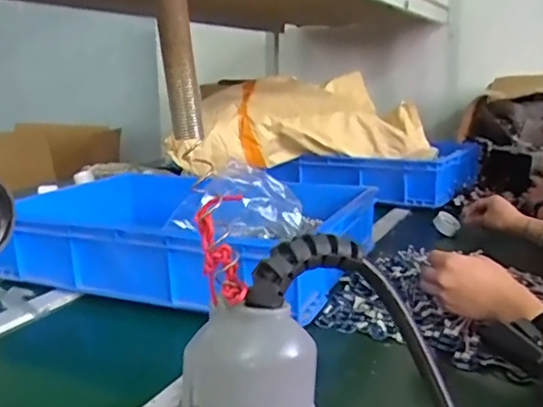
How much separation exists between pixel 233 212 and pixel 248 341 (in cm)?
76.5

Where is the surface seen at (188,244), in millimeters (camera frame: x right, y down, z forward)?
(-115, 57, 758)

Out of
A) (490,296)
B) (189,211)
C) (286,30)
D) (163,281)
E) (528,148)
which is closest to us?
(490,296)

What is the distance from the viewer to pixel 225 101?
1.442 m

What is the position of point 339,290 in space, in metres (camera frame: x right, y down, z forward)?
(0.108, 0.137, 0.869)

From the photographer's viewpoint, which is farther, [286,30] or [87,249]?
[286,30]

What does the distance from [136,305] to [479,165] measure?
1.142 m

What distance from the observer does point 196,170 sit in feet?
4.633

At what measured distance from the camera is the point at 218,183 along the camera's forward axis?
0.857m

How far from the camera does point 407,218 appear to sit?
1270 millimetres

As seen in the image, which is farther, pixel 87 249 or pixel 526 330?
pixel 87 249

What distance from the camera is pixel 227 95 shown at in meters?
1.471

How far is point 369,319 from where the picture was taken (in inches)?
29.57

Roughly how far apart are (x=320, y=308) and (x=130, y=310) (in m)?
0.303

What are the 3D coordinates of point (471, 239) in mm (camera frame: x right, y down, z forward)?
(430, 78, 1183)

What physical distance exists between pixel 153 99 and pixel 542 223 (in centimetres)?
205.7

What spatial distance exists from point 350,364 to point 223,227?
0.351m

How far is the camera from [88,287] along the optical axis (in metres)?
0.858

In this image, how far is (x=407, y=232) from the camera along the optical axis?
3.942 ft

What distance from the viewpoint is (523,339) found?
0.580 meters

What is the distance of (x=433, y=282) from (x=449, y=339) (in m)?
0.073

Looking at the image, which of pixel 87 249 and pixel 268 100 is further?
pixel 268 100

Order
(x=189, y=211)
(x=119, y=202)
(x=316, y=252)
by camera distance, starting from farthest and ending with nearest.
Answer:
(x=119, y=202) → (x=189, y=211) → (x=316, y=252)
